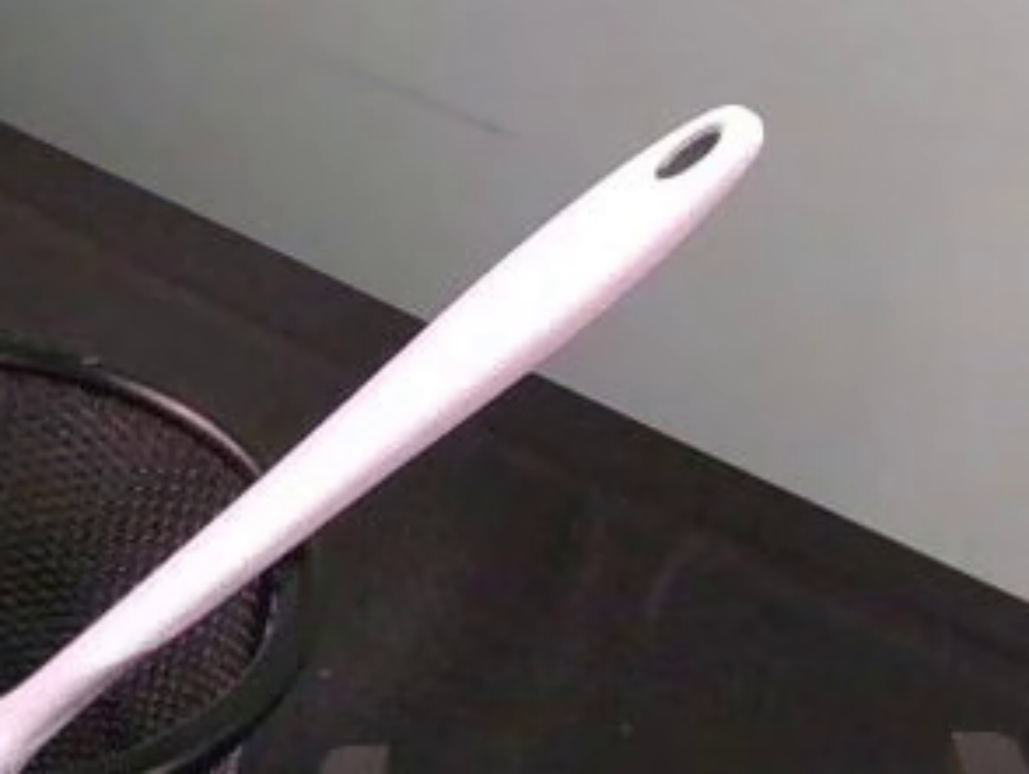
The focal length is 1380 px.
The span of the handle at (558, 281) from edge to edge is 1.2 cm.
